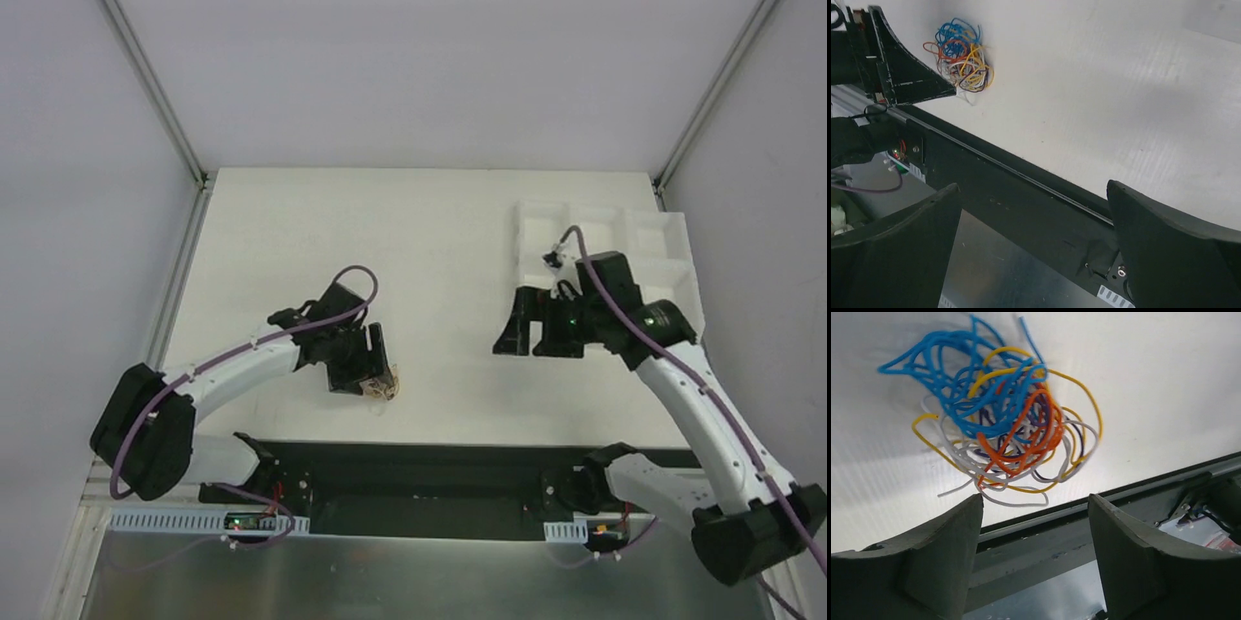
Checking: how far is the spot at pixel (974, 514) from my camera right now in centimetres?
About 12.9 centimetres
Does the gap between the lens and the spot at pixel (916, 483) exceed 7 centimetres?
Yes
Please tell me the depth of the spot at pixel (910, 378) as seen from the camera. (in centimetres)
About 12.5 centimetres
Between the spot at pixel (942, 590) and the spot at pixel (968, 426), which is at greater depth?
The spot at pixel (968, 426)
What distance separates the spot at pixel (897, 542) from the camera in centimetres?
About 8.0 centimetres
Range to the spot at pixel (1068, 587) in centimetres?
About 44.7 centimetres
